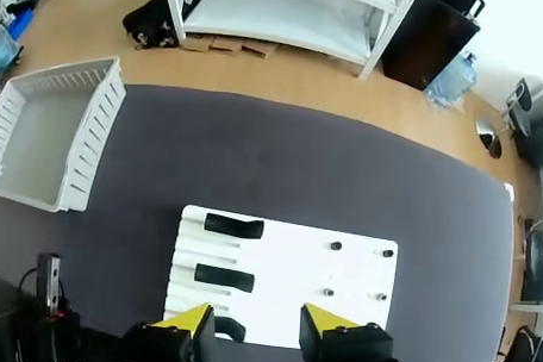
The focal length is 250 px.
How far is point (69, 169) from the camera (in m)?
0.236
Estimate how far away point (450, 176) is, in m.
0.357
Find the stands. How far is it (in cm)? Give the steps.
Location: (235, 226)
Opposite edges: (205, 222), (263, 231)
Size in pixels = √((263 - 205)² + (231 - 222)²) = 59 px
True size ≈ 6.6 cm
Distance = focal length × true size / size in pixels = 250 × 6.6 / 59 = 28.0 cm
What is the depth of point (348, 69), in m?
1.267
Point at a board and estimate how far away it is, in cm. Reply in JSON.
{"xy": [298, 279], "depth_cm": 30.0}
